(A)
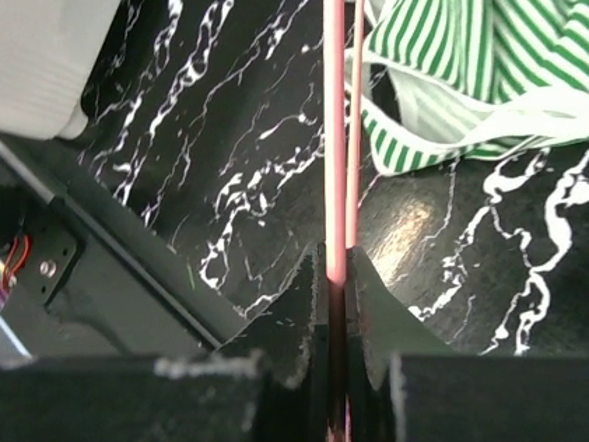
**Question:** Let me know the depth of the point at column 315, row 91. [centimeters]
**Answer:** 41.5 centimeters.

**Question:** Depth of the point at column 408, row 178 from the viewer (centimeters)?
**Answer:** 36.9 centimeters.

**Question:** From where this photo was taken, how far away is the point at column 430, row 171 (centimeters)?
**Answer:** 36.1 centimeters.

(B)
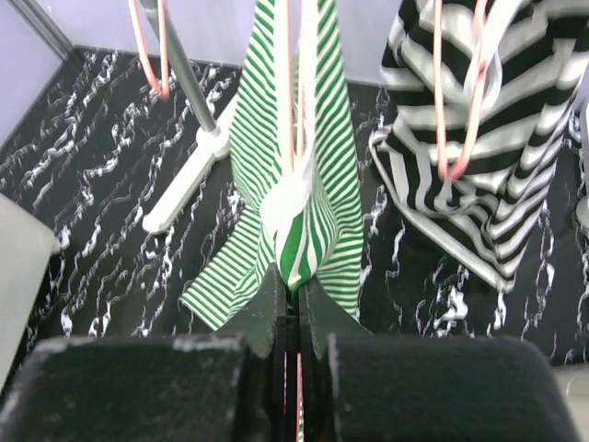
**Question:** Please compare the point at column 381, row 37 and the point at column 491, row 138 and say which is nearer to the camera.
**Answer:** The point at column 491, row 138.

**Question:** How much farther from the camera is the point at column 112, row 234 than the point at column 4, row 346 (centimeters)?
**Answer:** 10.3 centimeters.

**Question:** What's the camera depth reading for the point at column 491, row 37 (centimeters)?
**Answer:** 21.3 centimeters.

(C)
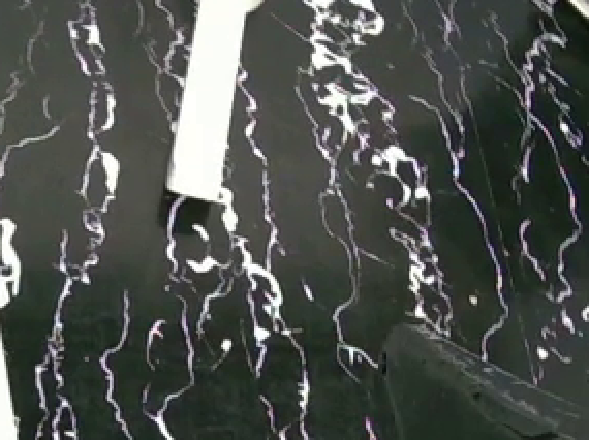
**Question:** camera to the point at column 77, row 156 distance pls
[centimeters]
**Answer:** 45.7 centimeters.

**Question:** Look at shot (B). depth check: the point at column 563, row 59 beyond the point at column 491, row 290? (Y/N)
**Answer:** N.

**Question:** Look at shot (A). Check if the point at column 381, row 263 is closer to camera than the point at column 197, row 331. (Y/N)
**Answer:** Y.

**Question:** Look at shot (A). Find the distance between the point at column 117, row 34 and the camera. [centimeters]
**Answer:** 53.9 centimeters.

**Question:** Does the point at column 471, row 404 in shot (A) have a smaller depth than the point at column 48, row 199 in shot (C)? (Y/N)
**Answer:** Y.

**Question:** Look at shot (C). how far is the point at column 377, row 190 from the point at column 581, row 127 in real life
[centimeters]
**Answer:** 17.2 centimeters.

